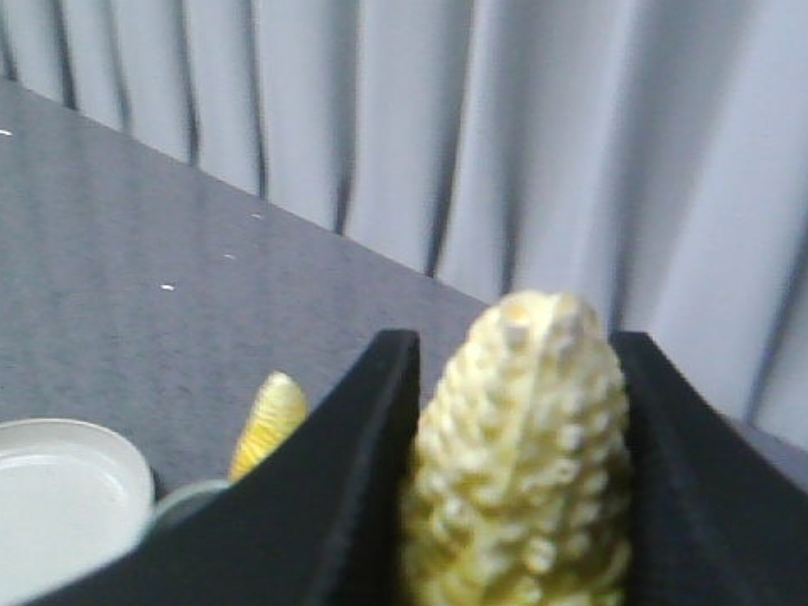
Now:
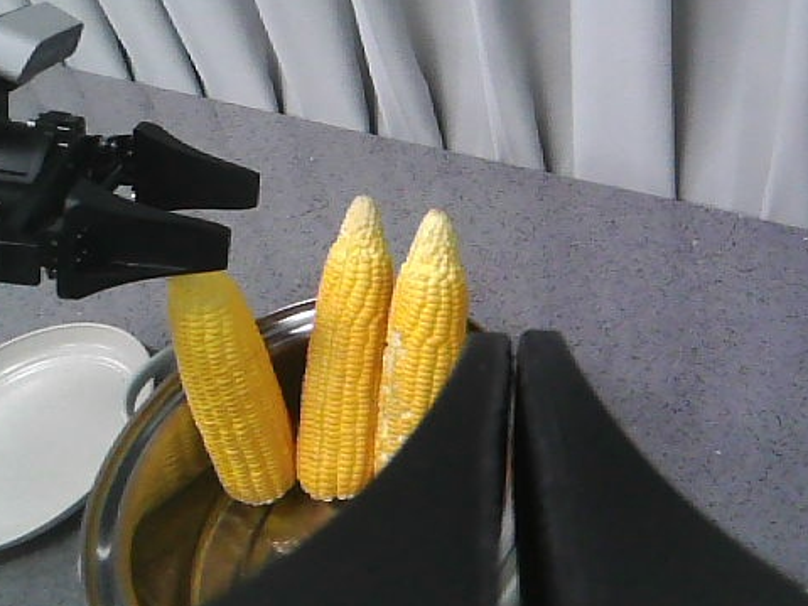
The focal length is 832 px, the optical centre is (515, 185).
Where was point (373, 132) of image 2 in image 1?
[427, 276]
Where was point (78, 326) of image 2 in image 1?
[79, 424]
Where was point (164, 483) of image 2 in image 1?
out of view
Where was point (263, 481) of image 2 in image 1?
out of view
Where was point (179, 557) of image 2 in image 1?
out of view
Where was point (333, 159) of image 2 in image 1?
[382, 296]
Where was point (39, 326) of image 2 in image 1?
[34, 413]
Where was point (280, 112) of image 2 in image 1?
[333, 233]
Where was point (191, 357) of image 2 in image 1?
hidden
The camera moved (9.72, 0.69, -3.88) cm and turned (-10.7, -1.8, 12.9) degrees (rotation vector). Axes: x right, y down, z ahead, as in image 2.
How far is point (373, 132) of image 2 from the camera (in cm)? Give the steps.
In image 1: (427, 276)
Lens distortion: small
With the camera's turn undone = (427, 276) rotated by (10.7, 1.8, -12.9) degrees = (459, 136)
Shift in x = 459 - 373 = 86 px
Pixels from centre = 459 - 515 = -56 px
Depth = (focal length · move right - pixels from centre · move ahead) / shift = (832 · 9.72 - (-56) · (-3.88)) / 86 = (8087.04 - 217.28) / 86 = 7869.76 / 86 = 91.5 cm
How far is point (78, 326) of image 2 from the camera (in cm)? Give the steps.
In image 1: (79, 424)
Lens distortion: small
With the camera's turn undone = (79, 424) rotated by (10.7, 1.8, -12.9) degrees = (173, 344)
Shift in x = 173 - 78 = 95 px
Pixels from centre = 173 - 515 = -342 px
Depth = (focal length · move right - pixels from centre · move ahead) / shift = (832 · 9.72 - (-342) · (-3.88)) / 95 = (8087.04 - 1326.96) / 95 = 6760.08 / 95 = 71.2 cm
